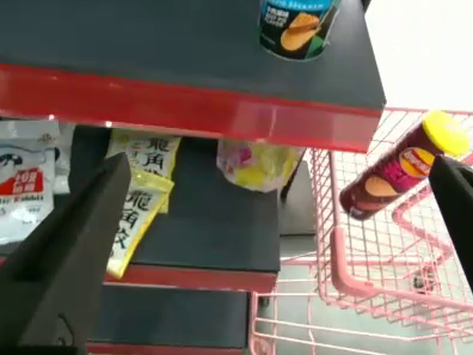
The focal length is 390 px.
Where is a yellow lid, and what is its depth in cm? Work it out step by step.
Position in the image: (444, 132)
Edges: (427, 114), (465, 152)
Size in the image = √((465 − 427)² + (152 − 114)²) = 54 px
Real size ≈ 6.5 cm
Distance from the camera = focal length × real size ÷ size in the image = 390 × 6.5 ÷ 54 = 46.9 cm
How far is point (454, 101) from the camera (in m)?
1.907
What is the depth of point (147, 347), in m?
0.952
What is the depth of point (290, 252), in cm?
126.7
